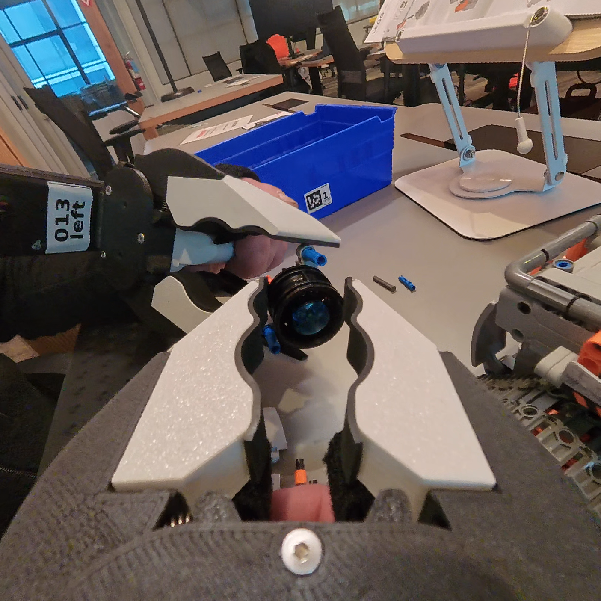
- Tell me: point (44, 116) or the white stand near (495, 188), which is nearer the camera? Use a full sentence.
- Depth-wise, of point (44, 116) and the white stand near (495, 188), the nearer is the white stand near (495, 188).
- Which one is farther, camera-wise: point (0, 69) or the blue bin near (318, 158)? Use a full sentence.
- Out of point (0, 69) and the blue bin near (318, 158), the one further from the camera is point (0, 69).
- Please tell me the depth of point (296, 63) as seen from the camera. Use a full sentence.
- In camera coordinates, point (296, 63) has a depth of 417.7 cm.
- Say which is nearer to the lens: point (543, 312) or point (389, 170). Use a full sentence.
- Of point (543, 312) and point (389, 170), the camera is closer to point (543, 312).
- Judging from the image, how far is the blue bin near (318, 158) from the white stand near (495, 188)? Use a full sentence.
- The distance separating the blue bin near (318, 158) and the white stand near (495, 188) is roughly 22.0 cm.
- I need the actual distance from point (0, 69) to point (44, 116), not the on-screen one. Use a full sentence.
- The actual distance between point (0, 69) and point (44, 116) is close to 55.5 cm.
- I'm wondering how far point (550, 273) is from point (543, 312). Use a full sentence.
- A string stretched from point (543, 312) to point (550, 273) would measure 1.6 cm.
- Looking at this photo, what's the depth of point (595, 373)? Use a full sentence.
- Point (595, 373) appears at a camera distance of 11.5 cm.
